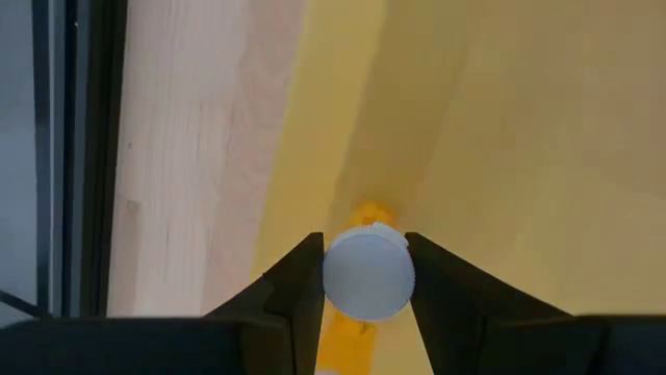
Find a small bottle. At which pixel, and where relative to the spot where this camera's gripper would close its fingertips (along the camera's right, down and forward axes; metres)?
(366,273), offset (-0.002, 0.003, -0.020)

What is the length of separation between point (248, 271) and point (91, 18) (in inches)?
5.48

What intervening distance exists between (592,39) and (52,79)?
0.231m

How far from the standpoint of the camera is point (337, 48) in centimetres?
14.2

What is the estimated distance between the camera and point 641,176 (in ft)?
0.419

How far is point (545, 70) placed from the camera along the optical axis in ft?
0.415

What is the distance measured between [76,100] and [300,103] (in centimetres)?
10.8

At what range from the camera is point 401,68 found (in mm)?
138

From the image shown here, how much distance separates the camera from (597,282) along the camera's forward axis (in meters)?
0.141

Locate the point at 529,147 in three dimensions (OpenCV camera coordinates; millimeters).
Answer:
(78, -17, 134)

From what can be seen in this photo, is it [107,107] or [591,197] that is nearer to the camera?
[591,197]

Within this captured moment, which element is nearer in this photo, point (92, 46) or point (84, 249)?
point (92, 46)

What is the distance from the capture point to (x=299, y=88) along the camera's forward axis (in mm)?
150

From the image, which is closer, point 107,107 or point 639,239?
point 639,239

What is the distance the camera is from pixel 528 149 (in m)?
0.135

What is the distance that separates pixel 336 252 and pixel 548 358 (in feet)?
0.179

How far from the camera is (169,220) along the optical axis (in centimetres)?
18.5

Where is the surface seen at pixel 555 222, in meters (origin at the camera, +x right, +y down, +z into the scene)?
(0.091, 0.013, 0.139)
